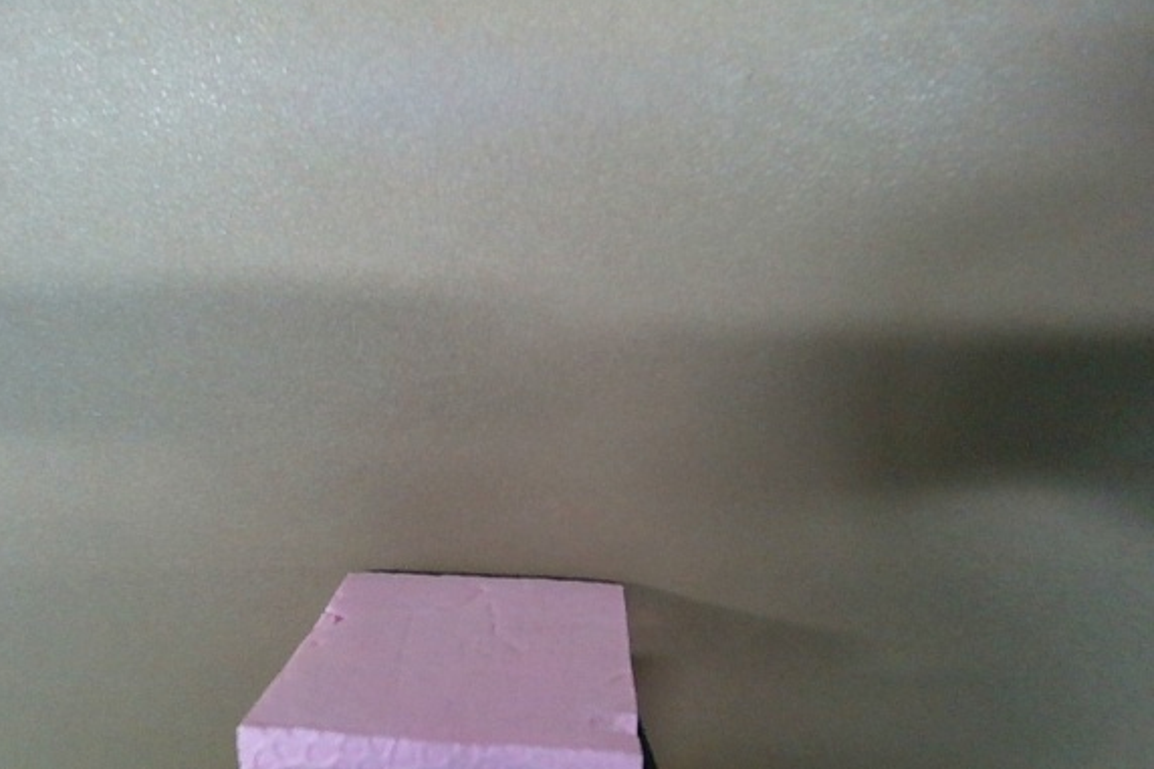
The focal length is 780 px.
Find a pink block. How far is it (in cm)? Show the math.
Position in the image: (442, 757)
Opposite edges: (241, 758), (640, 758)
Span in pixels = 640 - 241 = 399 px
Real span ≈ 5.9 cm
Depth = focal length * real span / span in pixels = 780 * 5.9 / 399 = 11.5 cm
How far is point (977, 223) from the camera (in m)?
0.144
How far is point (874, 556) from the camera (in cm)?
16.3
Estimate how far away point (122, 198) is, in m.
0.155
